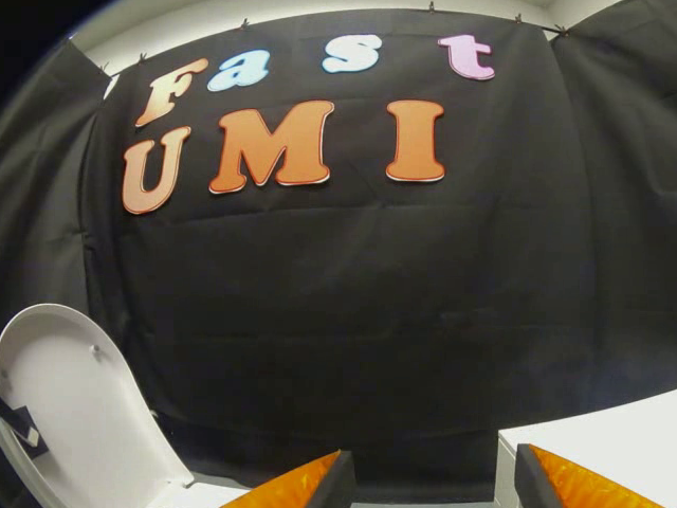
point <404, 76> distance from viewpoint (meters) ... 1.065
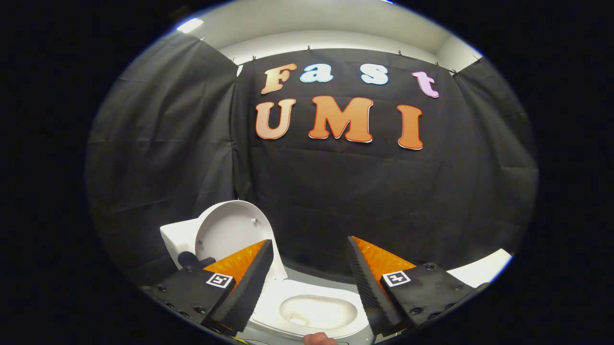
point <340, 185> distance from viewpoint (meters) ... 0.958
